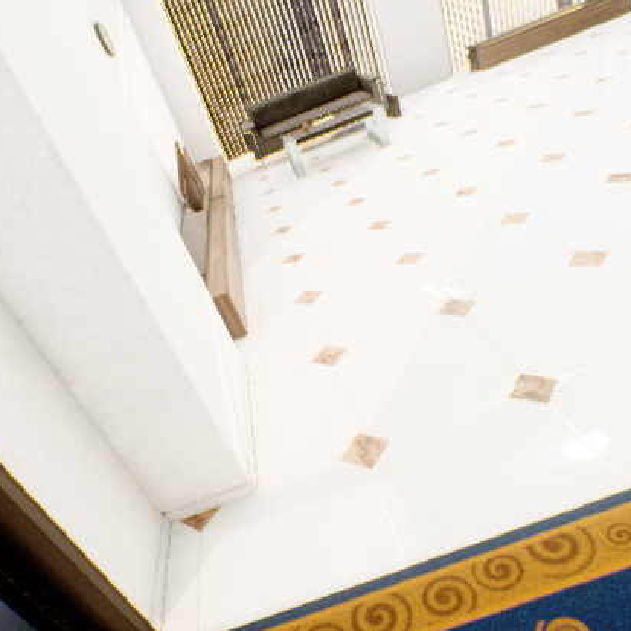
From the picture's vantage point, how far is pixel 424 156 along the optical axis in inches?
203

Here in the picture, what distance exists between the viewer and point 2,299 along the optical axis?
4.93ft

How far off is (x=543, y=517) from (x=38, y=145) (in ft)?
6.25

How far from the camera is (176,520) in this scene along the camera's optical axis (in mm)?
2070

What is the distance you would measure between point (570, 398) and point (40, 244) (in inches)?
78.6

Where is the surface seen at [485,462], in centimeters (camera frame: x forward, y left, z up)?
(185, -63, -55)

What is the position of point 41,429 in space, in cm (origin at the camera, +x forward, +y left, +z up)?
(147, 85, -35)

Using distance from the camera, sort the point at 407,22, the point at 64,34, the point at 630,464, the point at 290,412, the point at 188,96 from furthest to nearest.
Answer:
the point at 407,22 > the point at 188,96 > the point at 290,412 > the point at 64,34 > the point at 630,464

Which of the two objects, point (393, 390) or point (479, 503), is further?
point (393, 390)

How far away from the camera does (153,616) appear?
5.48ft

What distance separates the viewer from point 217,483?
6.65ft

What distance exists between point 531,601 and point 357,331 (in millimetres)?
1641

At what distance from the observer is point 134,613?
1.55 meters

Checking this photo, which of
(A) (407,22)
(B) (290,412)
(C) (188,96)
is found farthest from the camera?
(A) (407,22)

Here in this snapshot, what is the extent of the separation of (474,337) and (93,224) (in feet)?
5.99

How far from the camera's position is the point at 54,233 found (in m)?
1.44

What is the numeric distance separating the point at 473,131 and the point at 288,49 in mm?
60405

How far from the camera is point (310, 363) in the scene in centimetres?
273

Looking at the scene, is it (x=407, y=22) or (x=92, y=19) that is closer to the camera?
(x=92, y=19)

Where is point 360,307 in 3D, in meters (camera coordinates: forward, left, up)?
(3.06, -0.27, 0.05)

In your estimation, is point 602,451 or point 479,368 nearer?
point 602,451

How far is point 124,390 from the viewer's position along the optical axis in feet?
5.70

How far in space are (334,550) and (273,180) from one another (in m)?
5.36
